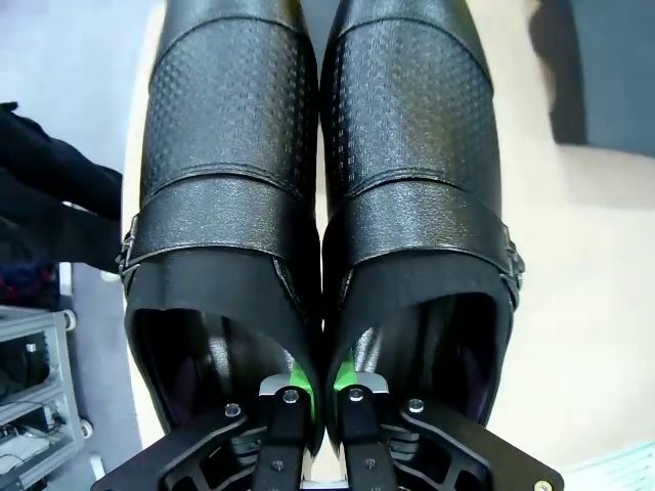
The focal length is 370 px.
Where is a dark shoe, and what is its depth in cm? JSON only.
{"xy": [422, 261], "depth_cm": 10.8}
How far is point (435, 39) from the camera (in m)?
0.125
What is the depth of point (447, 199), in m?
0.114
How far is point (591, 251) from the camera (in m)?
0.346
